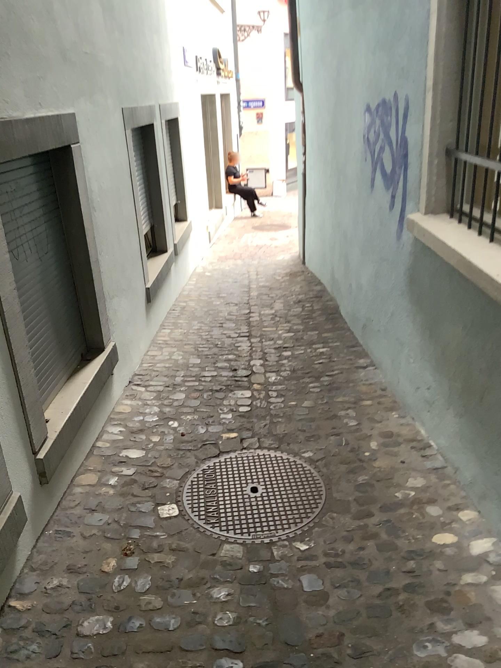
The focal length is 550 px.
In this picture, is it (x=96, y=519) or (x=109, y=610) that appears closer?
(x=109, y=610)

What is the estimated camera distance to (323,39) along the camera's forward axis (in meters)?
4.96

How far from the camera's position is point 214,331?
4.68m

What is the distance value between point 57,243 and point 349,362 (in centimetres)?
212

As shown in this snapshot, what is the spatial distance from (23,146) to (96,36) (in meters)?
1.43

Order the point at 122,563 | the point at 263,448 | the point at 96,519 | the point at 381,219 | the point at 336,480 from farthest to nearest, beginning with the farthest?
the point at 381,219, the point at 263,448, the point at 336,480, the point at 96,519, the point at 122,563

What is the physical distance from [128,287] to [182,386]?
2.60 ft

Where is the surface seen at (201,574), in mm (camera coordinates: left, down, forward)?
(187, 956, 2143)

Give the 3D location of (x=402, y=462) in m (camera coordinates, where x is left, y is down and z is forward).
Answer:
(-0.76, 0.67, 2.75)

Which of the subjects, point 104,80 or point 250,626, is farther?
point 104,80

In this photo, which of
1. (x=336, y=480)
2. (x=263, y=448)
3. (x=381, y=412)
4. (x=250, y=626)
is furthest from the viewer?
(x=381, y=412)

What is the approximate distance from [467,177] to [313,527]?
5.94 feet

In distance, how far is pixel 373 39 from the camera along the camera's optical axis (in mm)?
3561

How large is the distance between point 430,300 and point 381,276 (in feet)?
2.90

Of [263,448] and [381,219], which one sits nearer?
[263,448]

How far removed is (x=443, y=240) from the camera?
248 cm

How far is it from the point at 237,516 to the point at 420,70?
7.61ft

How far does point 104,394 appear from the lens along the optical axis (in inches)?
126

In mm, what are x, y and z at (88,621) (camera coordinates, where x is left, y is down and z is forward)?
(559, 1024, 1929)

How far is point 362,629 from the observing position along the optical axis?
1870 millimetres

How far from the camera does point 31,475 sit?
218cm

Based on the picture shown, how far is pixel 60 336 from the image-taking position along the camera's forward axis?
9.25 ft

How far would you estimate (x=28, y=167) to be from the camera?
2.52 meters
